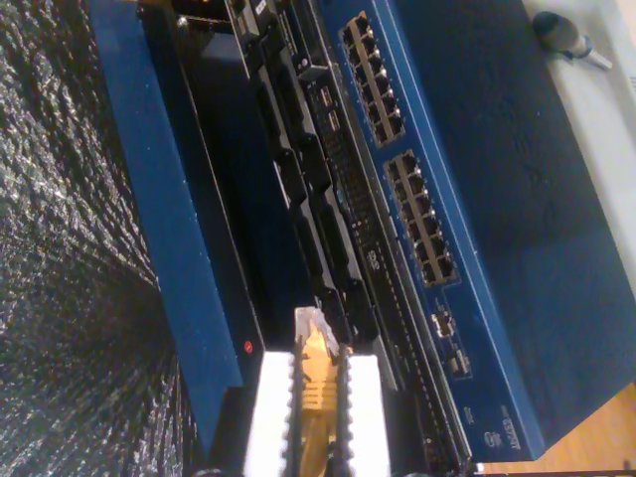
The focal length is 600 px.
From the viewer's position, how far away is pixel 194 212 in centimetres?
57.3

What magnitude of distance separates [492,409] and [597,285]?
162 mm

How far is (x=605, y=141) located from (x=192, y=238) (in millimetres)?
461

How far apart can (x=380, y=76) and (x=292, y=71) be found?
0.229 ft

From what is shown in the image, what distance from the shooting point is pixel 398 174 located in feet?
1.32

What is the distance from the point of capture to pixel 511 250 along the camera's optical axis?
41.2cm

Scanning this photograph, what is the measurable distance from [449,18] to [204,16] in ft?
0.92

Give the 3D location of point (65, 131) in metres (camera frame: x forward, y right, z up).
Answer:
(0.468, -0.200, 0.080)

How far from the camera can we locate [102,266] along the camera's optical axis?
18.24 inches

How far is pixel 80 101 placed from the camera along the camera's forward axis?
0.48 m

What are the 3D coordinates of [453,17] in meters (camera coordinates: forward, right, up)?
(0.454, 0.096, 0.163)

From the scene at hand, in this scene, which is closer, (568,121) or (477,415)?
(477,415)

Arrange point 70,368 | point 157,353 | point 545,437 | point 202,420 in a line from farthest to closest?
1. point 202,420
2. point 157,353
3. point 70,368
4. point 545,437

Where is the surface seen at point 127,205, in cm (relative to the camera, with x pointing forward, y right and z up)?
(49.1, -16.0, 2.5)

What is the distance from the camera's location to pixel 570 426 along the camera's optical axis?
39.5 centimetres

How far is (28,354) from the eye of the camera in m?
0.41

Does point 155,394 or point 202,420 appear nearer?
point 155,394

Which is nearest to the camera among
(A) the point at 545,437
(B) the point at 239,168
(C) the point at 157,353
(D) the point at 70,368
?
(A) the point at 545,437

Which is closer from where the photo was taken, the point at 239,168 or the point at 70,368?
the point at 70,368

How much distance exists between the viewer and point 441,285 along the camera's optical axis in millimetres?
389

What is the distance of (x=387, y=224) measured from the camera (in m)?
0.41

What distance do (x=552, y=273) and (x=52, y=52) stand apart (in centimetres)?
41.5

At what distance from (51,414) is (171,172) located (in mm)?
244
